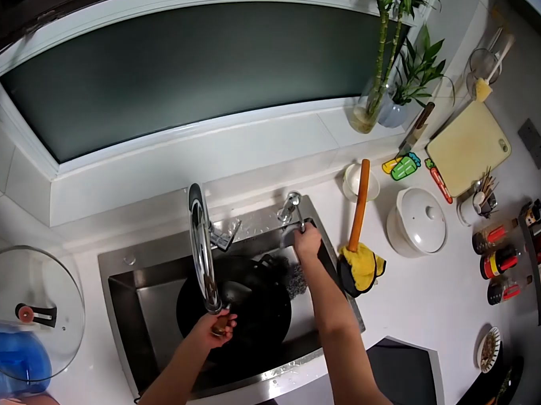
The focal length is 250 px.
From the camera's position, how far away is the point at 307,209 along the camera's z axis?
725mm

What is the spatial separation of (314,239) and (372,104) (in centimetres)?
42.7

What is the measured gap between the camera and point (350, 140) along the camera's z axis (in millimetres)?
680

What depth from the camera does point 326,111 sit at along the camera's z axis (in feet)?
2.31

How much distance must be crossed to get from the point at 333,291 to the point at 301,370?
262 mm

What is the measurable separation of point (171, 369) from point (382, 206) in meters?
0.75

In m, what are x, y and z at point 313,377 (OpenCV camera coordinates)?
(0.137, 0.460, 0.523)

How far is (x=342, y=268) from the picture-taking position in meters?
0.65

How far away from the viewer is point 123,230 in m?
0.55

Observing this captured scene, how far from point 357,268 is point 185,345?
1.525ft

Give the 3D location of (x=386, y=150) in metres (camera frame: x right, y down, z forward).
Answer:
(0.451, -0.190, 0.850)

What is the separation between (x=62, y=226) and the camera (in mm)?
446

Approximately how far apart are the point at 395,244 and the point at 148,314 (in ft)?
2.64

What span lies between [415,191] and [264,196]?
1.540 ft

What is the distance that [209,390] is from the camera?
441 millimetres

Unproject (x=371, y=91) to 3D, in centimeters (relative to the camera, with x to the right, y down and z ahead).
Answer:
(30.9, -31.7, 62.3)

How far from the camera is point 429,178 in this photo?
0.87m

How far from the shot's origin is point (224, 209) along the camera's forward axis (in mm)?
664
